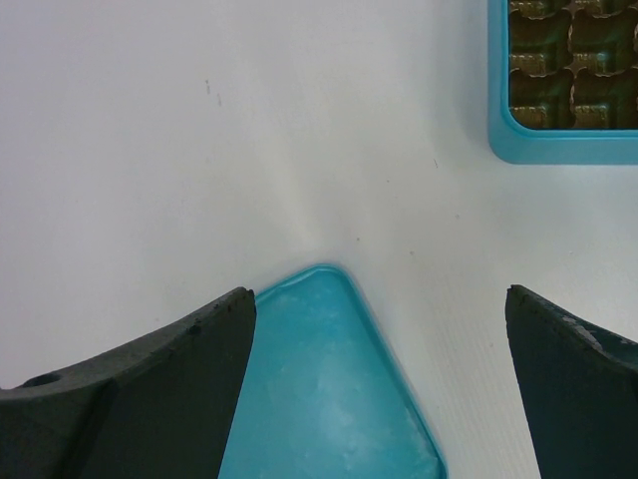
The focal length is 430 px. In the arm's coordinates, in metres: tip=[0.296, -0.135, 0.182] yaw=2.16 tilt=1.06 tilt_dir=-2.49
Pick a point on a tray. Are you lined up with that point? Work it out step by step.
Tray: pixel (329, 423)
Going straight down, the gripper lands at: (408, 305)
Error right in the image: about -0.060 m
Error up in the image: about -0.084 m
Image right, in the arm's axes = (cos(yaw), sin(yaw)) = (cos(2.16), sin(2.16)) = (-0.556, 0.831)
Image up, in the arm's axes = (-sin(yaw), cos(yaw)) = (-0.831, -0.556)
Move = error right * image right + error up * image up = -0.060 * (-0.556, 0.831) + (-0.084) * (-0.831, -0.556) = (0.103, -0.003) m
New position = tip + move = (0.296, -0.135) + (0.103, -0.003) = (0.399, -0.138) m
Length of the move = sqrt(0.103^2 + (-0.003)^2) = 0.103 m
Lined up (within 0.02 m)? 0.103 >= 0.02, so no
